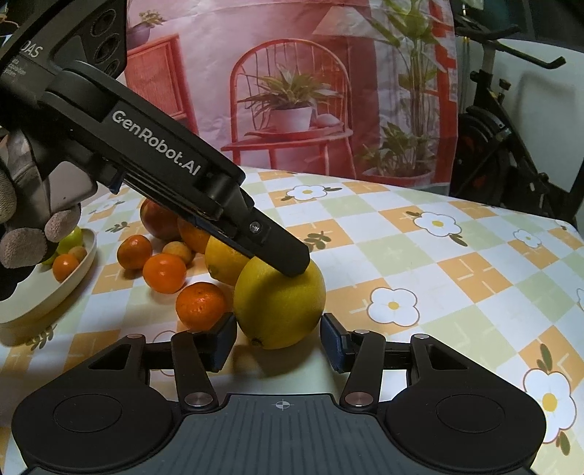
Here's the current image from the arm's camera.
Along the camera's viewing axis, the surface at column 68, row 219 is 0.10 m out.
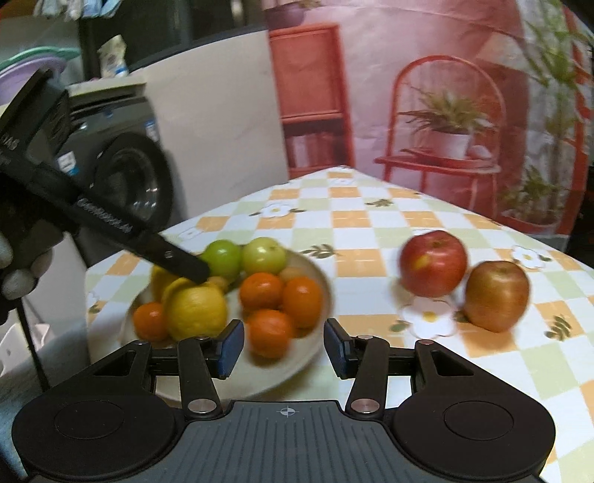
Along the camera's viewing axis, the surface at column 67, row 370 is 0.21 m out.
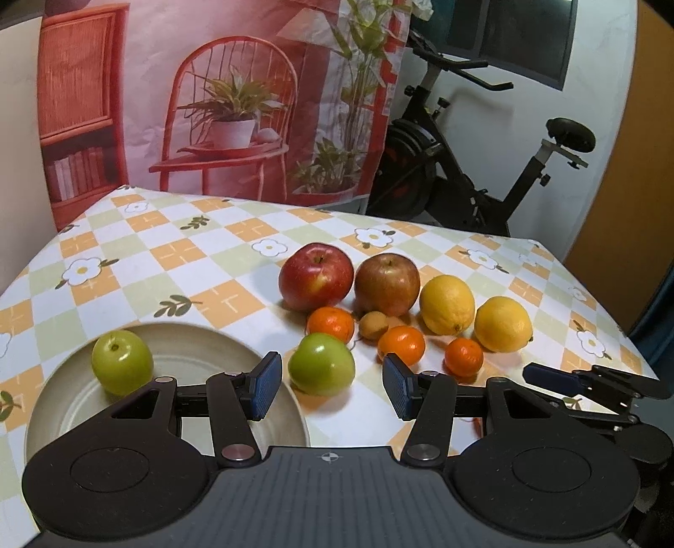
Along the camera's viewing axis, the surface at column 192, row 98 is 0.64 m out.
